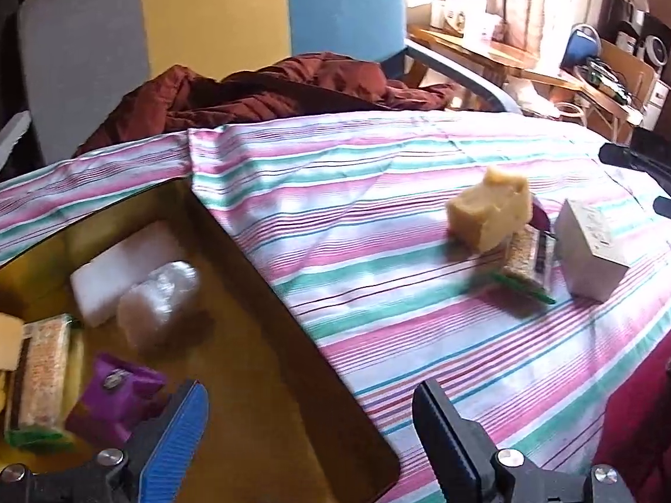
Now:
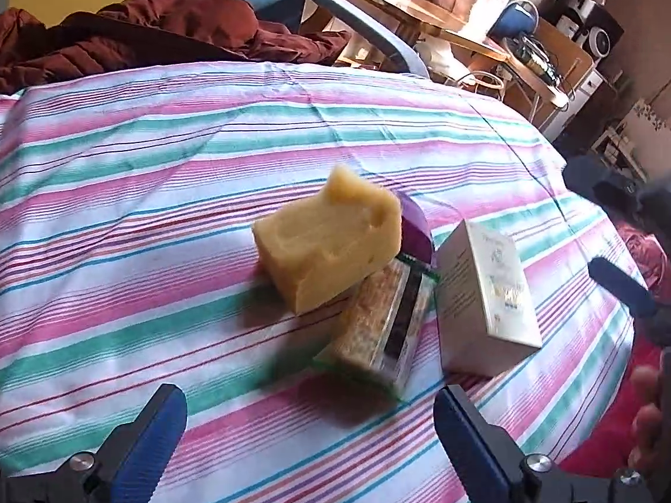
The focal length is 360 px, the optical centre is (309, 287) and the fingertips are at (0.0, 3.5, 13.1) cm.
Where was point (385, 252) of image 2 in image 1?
[524, 213]
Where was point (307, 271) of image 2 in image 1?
[487, 218]
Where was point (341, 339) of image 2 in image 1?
[508, 264]
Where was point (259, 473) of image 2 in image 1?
[473, 339]
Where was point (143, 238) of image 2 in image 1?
[371, 214]
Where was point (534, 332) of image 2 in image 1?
[622, 258]
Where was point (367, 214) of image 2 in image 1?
[511, 188]
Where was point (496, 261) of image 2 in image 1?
[590, 219]
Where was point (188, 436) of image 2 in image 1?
[428, 317]
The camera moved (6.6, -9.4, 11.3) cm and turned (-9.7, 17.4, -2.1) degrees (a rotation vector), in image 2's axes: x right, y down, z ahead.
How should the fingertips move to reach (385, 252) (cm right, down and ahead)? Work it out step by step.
In image 1: (524, 213)
Lens distortion: too large to triangulate
Estimated depth ≈ 20.2 cm
Right of the camera = (x − centre x) × depth ÷ focal length = (385 − 309) × 20.2 ÷ 360 = 4.3 cm
Down from the camera = (y − centre y) × depth ÷ focal length = (252 − 287) × 20.2 ÷ 360 = -2.0 cm
From the fingertips = (right, down, depth) − fingertips = (4.3, -2.0, 20.2) − (0.0, 3.5, 13.1) = (4.3, -5.5, 7.1) cm
Would the fingertips close on that exact spot? no
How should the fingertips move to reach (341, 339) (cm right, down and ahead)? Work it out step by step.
In image 1: (508, 264)
Lens distortion: large, but it has little effect on this depth
With the camera's turn undone = (508, 264) rotated by (9.7, -17.4, 2.1) degrees = (387, 212)
Parallax in y = 212 − 339 = -127 px
Pixels from centre = 212 − 287 = -75 px
Depth = (focal length × move down − pixels from centre × move ahead) ÷ parallax = (360 × (-9.4) − (-75) × 11.3) ÷ (-127) = (-3384 − (-847.5)) ÷ (-127) = -2536.5 ÷ (-127) = 20.0 cm
Right of the camera = (x − centre x) × depth ÷ focal length = (341 − 309) × 20.0 ÷ 360 = 1.8 cm
Down from the camera = (y − centre y) × depth ÷ focal length = (339 − 287) × 20.0 ÷ 360 = 2.9 cm
From the fingertips = (right, down, depth) − fingertips = (1.8, 2.9, 20.0) − (0.0, 3.5, 13.1) = (1.8, -0.6, 6.9) cm
Would the fingertips close on that exact spot? no
